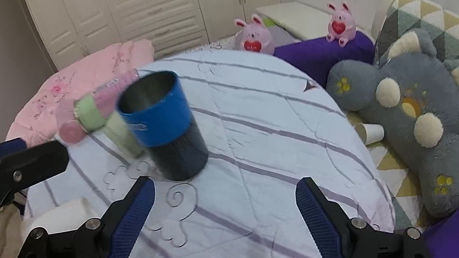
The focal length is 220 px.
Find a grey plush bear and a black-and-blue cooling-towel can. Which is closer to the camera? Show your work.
Grey plush bear: at (402, 81), depth ≈ 46.5 cm
Black-and-blue cooling-towel can: at (154, 108), depth ≈ 16.7 cm
Comparison: 16.7 < 46.5
Closer: black-and-blue cooling-towel can
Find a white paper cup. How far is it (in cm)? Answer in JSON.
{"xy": [371, 134], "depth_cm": 53.9}
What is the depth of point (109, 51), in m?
1.279
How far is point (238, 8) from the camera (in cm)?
181.4
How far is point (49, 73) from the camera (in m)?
2.439
